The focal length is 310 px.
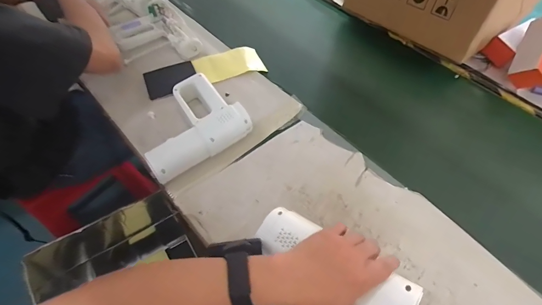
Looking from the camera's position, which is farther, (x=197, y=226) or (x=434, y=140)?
(x=434, y=140)

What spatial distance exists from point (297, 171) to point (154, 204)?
579mm

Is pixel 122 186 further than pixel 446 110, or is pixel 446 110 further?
pixel 122 186

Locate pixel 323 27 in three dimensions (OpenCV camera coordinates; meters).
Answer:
(0.150, -0.354, 0.863)

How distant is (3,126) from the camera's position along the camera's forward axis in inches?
22.59

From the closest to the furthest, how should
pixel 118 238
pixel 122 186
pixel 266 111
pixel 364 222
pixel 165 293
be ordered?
1. pixel 165 293
2. pixel 364 222
3. pixel 266 111
4. pixel 118 238
5. pixel 122 186

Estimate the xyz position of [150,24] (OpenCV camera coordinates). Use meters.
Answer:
(-0.337, -0.355, 0.850)

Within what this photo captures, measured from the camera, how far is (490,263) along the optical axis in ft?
1.601

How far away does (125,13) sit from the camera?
1.002 m

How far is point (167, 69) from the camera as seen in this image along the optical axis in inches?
30.79

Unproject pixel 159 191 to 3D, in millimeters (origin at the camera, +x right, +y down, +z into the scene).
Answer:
(-342, 121, 938)

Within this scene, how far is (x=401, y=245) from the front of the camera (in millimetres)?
516

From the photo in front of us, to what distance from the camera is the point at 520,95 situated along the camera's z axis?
2.468 ft

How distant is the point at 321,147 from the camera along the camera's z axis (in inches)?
24.75

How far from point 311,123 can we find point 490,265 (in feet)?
1.320

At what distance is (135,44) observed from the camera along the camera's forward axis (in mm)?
834

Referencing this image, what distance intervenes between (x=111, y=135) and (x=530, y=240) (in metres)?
1.009

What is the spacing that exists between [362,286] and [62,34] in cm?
67.4

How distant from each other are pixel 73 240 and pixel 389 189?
89.6 centimetres

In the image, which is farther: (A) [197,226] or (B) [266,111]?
(B) [266,111]

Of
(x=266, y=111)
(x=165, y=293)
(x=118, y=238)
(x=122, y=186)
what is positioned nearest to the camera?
(x=165, y=293)

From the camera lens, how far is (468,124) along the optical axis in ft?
2.450

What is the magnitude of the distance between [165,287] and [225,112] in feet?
1.160
